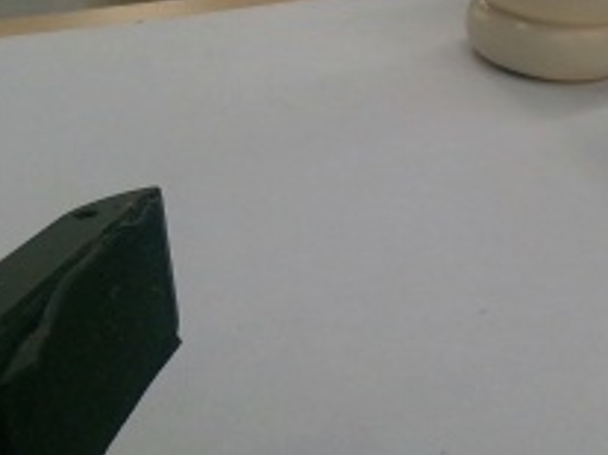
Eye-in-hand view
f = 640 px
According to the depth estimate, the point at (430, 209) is 24.5cm from the camera.
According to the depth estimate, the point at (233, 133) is 30.0cm from the camera.
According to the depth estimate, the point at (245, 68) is 35.7cm from the camera.
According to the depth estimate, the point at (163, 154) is 28.5cm from the camera.
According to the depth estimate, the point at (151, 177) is 27.1cm from the camera.
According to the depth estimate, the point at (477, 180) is 26.0cm from the camera.
